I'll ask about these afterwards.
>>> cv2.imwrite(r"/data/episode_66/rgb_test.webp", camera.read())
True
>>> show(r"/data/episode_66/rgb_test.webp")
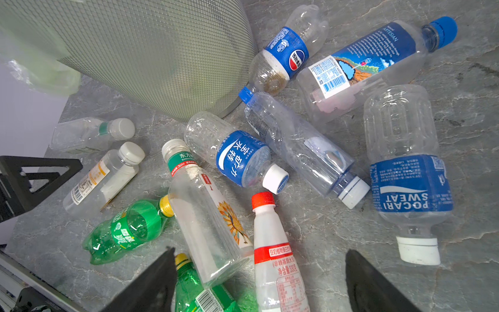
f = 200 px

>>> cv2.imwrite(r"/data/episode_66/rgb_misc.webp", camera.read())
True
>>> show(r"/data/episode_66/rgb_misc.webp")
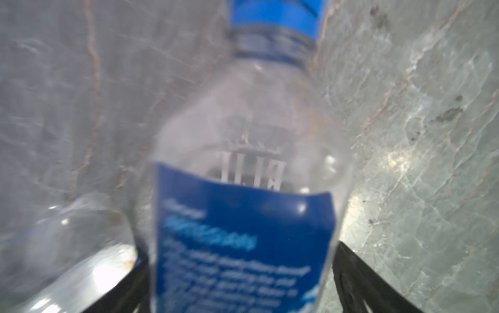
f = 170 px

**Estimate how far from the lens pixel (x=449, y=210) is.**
0.101 meters

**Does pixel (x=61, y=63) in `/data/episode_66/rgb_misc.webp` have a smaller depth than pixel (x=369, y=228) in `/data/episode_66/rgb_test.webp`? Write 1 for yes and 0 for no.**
1

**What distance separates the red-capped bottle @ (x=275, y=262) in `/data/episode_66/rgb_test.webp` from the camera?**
0.216 meters

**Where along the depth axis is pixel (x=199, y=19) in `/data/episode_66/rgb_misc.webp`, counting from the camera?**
0.092 meters

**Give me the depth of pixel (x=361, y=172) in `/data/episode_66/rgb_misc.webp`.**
0.102 meters

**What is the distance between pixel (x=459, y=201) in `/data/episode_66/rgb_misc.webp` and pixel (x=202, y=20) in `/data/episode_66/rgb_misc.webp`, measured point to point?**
0.170 meters

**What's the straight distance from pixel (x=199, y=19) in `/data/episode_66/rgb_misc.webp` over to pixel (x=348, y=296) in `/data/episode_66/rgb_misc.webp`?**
0.146 meters

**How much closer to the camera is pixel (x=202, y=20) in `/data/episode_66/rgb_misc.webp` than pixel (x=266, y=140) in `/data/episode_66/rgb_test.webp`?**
0.168 meters

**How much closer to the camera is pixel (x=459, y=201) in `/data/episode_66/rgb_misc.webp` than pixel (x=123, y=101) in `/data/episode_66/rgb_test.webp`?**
0.376 meters

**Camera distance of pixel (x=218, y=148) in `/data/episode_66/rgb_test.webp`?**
0.261 meters

